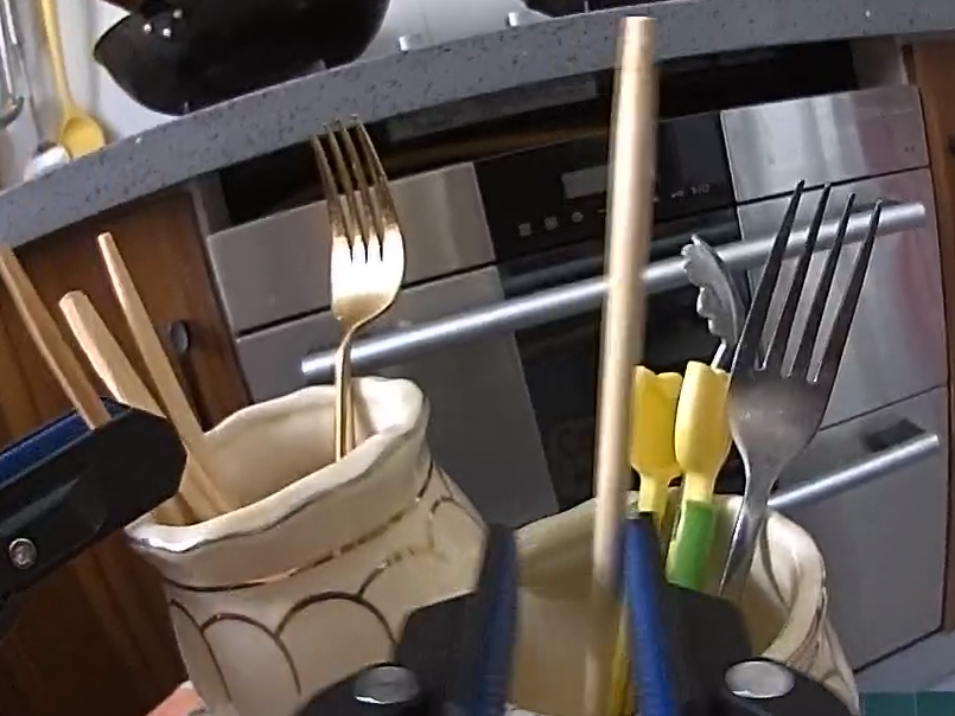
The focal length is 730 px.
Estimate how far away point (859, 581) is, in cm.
68.2
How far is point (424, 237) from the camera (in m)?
0.503
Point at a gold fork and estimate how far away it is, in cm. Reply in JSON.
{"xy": [367, 236], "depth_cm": 20.2}
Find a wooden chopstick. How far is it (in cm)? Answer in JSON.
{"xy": [142, 327], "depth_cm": 17.5}
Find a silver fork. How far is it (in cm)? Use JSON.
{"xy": [775, 402], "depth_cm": 15.6}
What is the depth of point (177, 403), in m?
0.180
